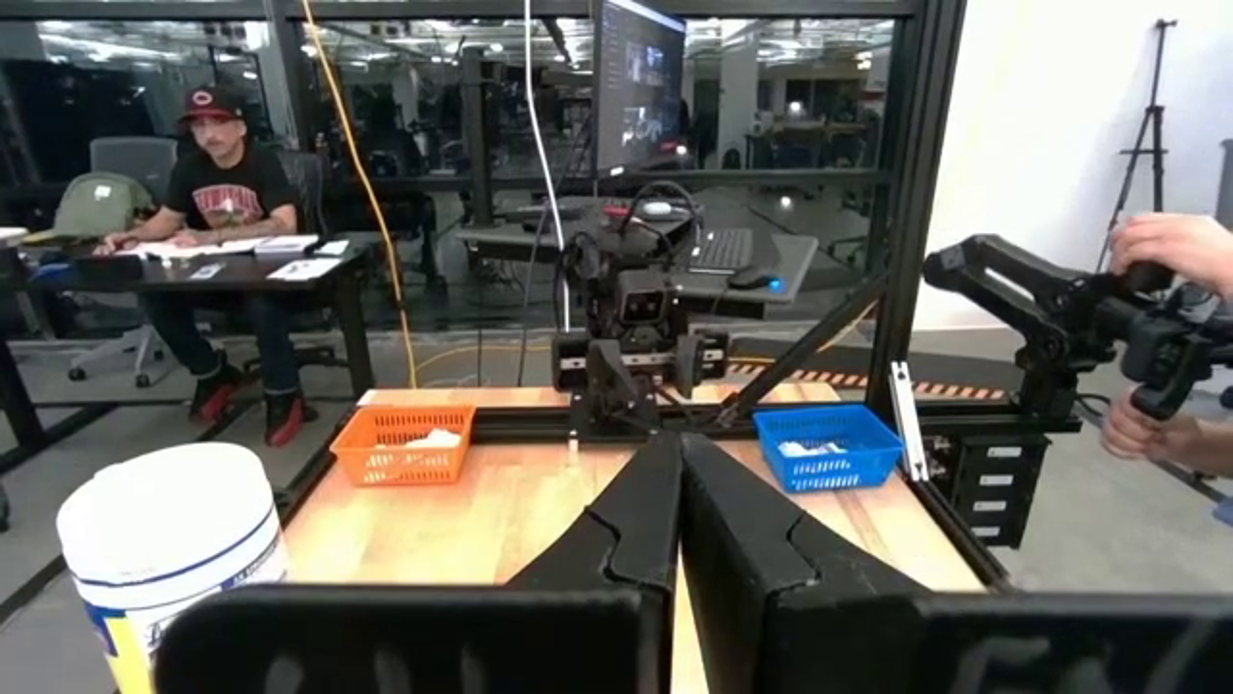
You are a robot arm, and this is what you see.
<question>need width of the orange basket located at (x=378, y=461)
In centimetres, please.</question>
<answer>roughly 16.2 cm</answer>
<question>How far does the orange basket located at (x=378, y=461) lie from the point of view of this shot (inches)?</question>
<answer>roughly 29.4 in</answer>
